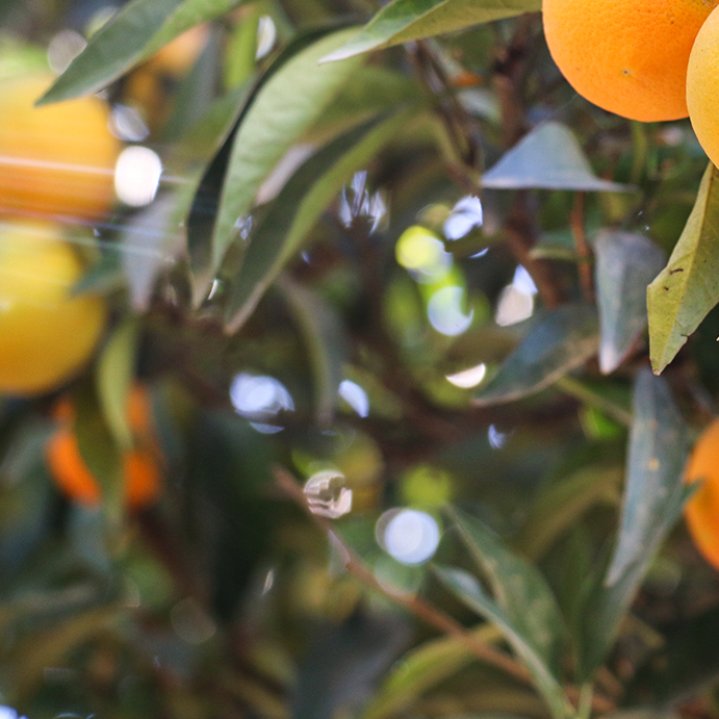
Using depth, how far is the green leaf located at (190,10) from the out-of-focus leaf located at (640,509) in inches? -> around 9.2 in
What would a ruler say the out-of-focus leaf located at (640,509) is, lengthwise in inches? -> around 4.2 in
